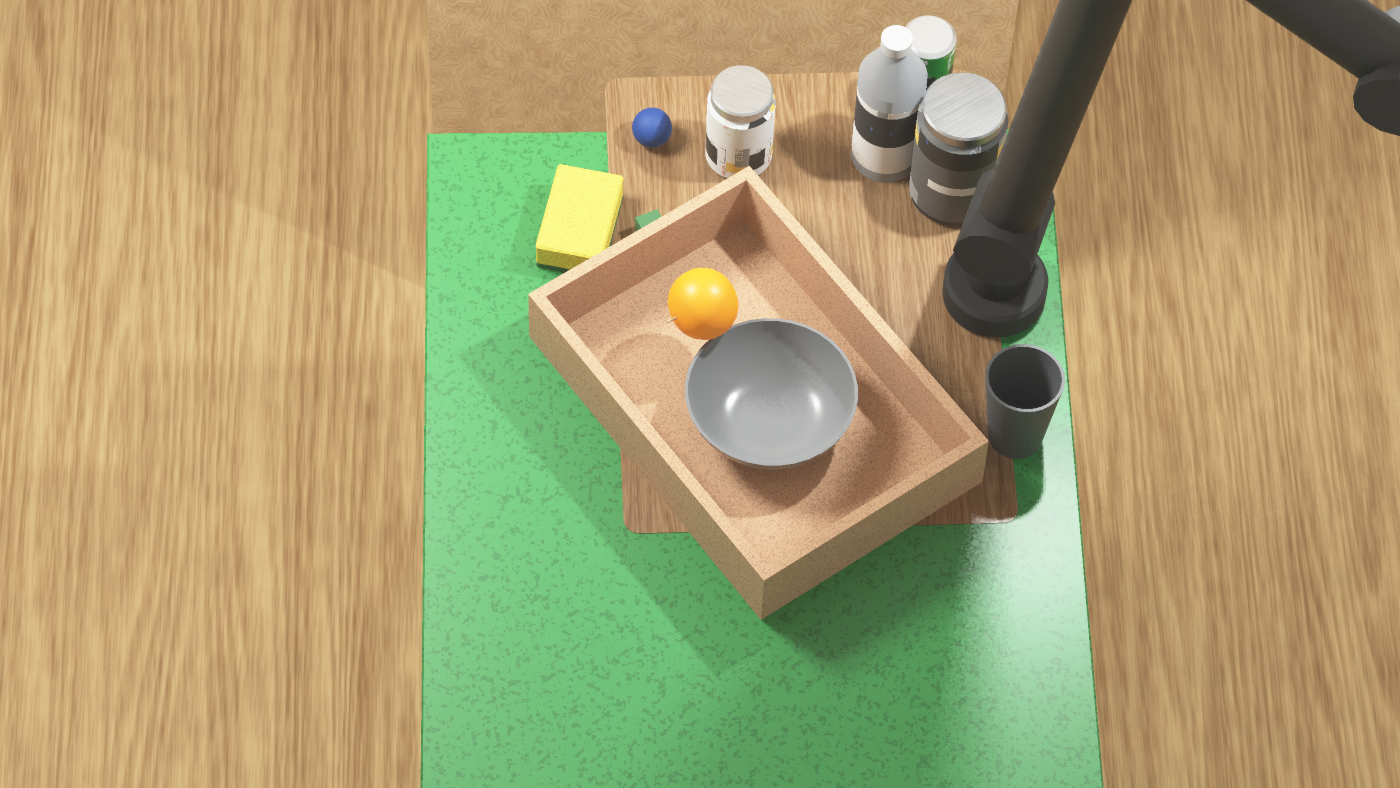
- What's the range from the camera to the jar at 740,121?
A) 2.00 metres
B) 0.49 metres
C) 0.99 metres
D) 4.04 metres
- D) 4.04 metres
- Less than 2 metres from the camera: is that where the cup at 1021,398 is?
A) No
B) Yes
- A) No
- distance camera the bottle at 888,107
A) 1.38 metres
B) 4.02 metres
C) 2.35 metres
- B) 4.02 metres
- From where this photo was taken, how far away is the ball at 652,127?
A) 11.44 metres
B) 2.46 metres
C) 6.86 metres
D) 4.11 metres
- D) 4.11 metres
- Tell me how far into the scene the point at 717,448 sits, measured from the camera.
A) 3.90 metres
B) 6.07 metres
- A) 3.90 metres
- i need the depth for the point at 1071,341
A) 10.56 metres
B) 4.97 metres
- B) 4.97 metres
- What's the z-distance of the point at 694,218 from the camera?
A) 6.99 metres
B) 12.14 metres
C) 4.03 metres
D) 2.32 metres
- C) 4.03 metres
